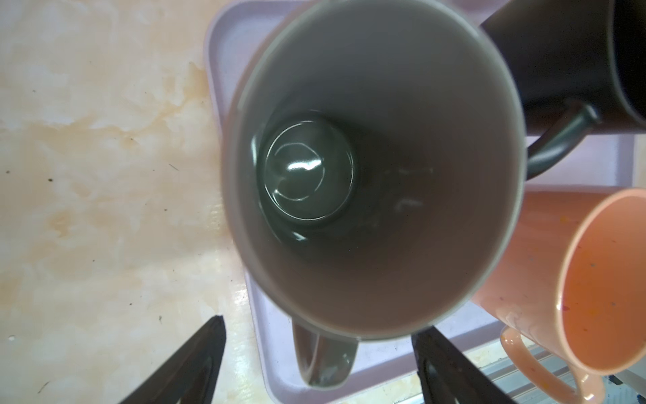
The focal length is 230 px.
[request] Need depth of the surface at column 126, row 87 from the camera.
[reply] 14 cm
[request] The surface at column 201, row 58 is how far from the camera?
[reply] 14 cm
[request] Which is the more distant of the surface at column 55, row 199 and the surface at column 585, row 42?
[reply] The surface at column 55, row 199
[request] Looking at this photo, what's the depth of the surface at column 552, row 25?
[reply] 10 cm
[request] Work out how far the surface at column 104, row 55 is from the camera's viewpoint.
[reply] 13 cm
